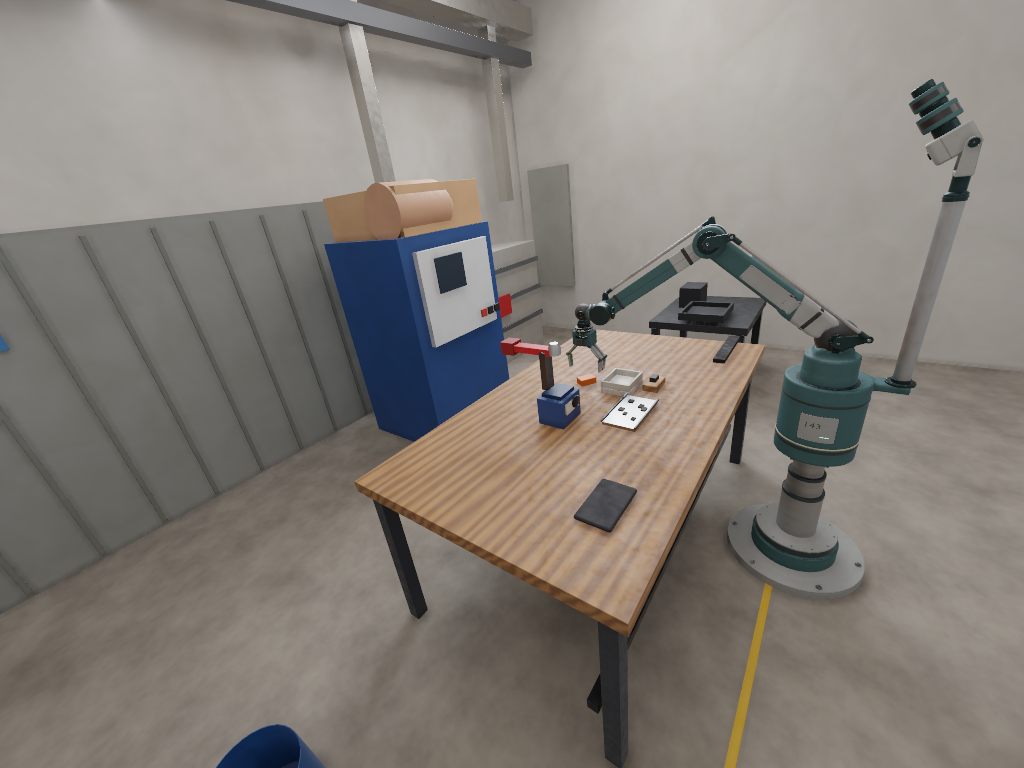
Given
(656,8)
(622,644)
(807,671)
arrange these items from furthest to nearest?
(656,8) → (807,671) → (622,644)

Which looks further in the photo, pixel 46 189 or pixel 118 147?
pixel 118 147

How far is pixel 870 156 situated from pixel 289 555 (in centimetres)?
511.7

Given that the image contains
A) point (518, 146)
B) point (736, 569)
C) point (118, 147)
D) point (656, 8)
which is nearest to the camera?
point (736, 569)

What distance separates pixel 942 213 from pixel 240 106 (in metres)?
3.793

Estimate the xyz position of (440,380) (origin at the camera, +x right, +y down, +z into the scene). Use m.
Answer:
(-0.531, -0.026, 3.063)

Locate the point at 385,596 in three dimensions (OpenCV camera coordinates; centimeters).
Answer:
(-64.3, 108.0, 209.8)

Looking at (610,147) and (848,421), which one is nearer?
(848,421)

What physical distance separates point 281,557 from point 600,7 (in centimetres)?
536.3

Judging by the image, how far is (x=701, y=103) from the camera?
380.1 centimetres

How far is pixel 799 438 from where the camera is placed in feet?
5.549

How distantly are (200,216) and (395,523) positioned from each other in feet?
8.235

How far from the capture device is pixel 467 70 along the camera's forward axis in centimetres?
431.2

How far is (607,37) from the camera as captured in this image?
158.66 inches

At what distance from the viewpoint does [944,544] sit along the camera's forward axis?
1.977 m

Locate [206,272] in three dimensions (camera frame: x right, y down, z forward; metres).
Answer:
(-2.074, -0.757, 2.802)

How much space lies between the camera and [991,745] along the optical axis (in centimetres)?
131.2

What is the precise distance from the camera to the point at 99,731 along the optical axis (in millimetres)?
1678

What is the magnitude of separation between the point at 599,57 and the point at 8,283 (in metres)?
4.872

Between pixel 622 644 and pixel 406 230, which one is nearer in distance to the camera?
pixel 622 644

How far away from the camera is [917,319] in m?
1.437

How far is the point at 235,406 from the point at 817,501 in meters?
3.643

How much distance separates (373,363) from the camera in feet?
10.902
